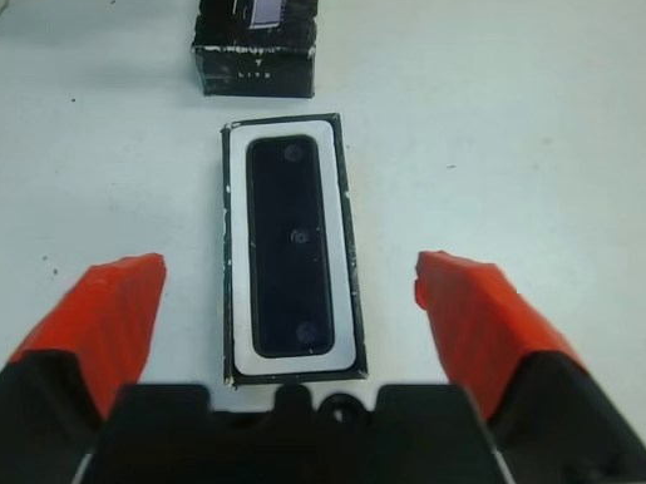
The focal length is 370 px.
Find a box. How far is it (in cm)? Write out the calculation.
Location: (255, 25)
Opposite edges: (196, 31), (315, 35)
Apparent size = √((315 - 196)² + (35 - 31)²) = 119 px
Real size ≈ 5.1 cm
Distance = focal length × real size / apparent size = 370 × 5.1 / 119 = 15.9 cm
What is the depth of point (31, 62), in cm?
19.4
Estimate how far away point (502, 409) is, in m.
0.08
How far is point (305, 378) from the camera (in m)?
0.13
